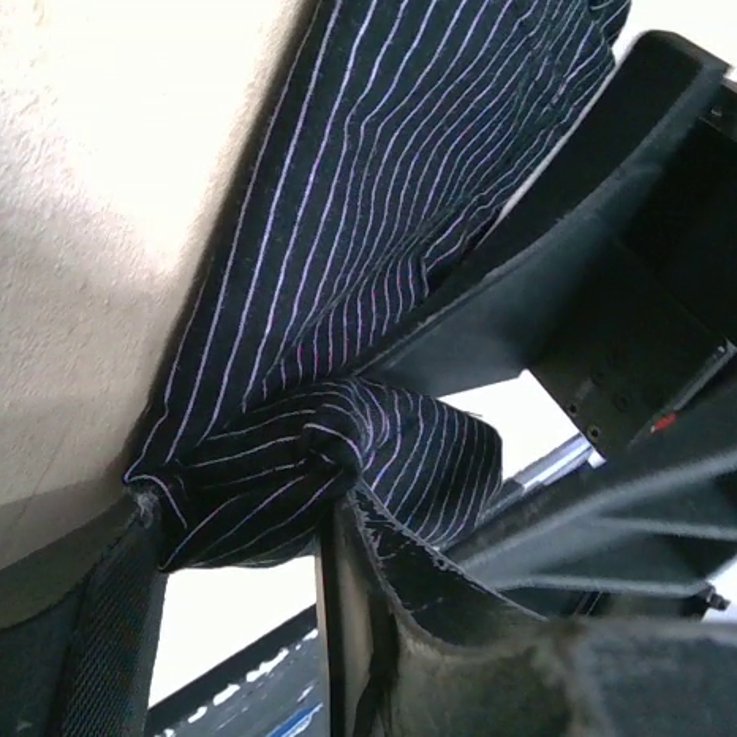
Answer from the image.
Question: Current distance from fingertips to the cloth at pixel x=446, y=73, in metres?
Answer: 0.094 metres

